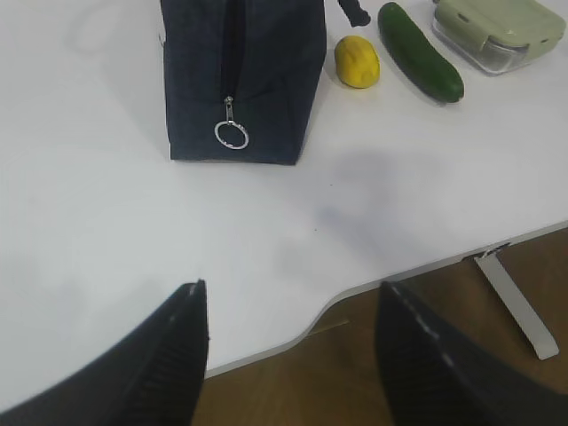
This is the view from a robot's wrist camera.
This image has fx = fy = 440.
Determine the distance from the bag @ x=240, y=71 to the metal bracket @ x=516, y=301.
=> Roughly 44.2 inches
How much farther away does the metal bracket @ x=516, y=301 sit than the bag @ x=240, y=71?
=> Roughly 32.4 inches
Of the two, the spot at x=101, y=209 and the spot at x=516, y=113, which is closest to the camera?
=> The spot at x=101, y=209
Give me the depth of the spot at x=565, y=293.
=> Roughly 48.2 inches
Compare the depth of the spot at x=57, y=235 and the spot at x=132, y=138; which is closer to the camera?
=> The spot at x=57, y=235
Depth to the spot at x=514, y=201, please.
=> Roughly 17.4 inches
How much distance separates the camera from the spot at x=413, y=225?
=> Roughly 16.5 inches
how far away is the spot at x=101, y=209 from the spot at x=565, y=293
=> Roughly 50.3 inches
